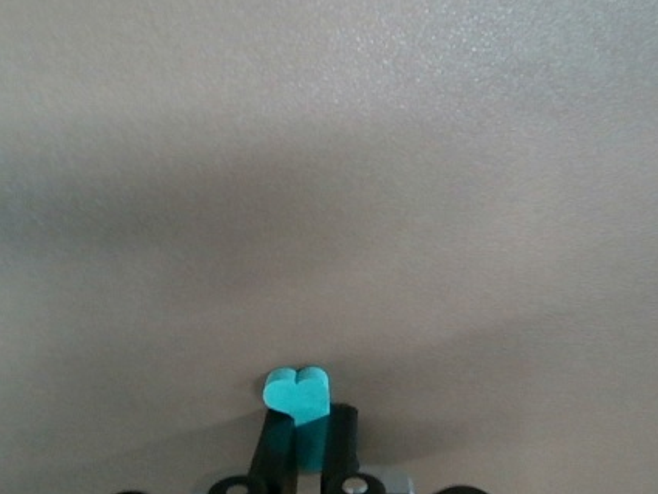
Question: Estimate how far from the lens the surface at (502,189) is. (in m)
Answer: About 0.15 m.

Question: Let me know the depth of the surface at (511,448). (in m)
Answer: About 0.17 m.

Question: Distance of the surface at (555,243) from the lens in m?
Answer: About 0.15 m.

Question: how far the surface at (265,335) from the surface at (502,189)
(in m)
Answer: About 0.07 m.

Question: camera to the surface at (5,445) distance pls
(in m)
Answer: About 0.16 m.

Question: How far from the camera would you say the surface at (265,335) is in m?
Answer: About 0.16 m.

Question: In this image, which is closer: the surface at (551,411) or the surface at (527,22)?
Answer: The surface at (527,22).

